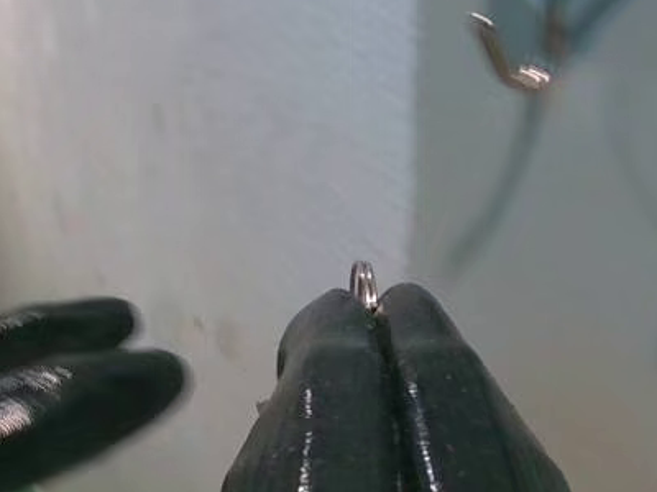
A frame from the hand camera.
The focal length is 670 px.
Going by depth from the camera, is the spot at [373, 133] the nearer one relative to the spot at [87, 197]? Write 1 for yes and 0 for no.
1

Going by depth from the camera, is the spot at [528, 46] the nearer one relative to the spot at [58, 184]? Write 1 for yes and 0 for no.
1

Going by depth from the camera, is the spot at [569, 210] the nearer one relative to the spot at [350, 100]? Write 1 for yes and 0 for no.
1

What is the depth value of the spot at [237, 74] (centimetres)?
28.0

Give an estimate of the distance between the spot at [350, 100] and the spot at [237, 74]. Give it in centimetres.
8.9

What's the as-the-crow-flies distance from the spot at [58, 184] to the spot at [569, 210] (centimetres)?
60.8

